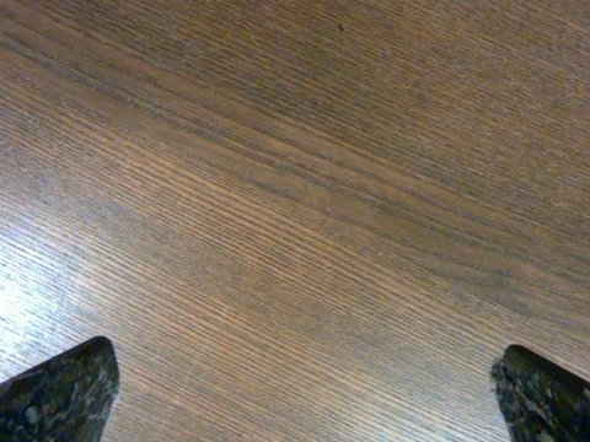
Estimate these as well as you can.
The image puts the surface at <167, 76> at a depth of 6.8 in.
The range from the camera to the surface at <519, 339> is 6.5 in.
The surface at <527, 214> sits 6.4 in from the camera.
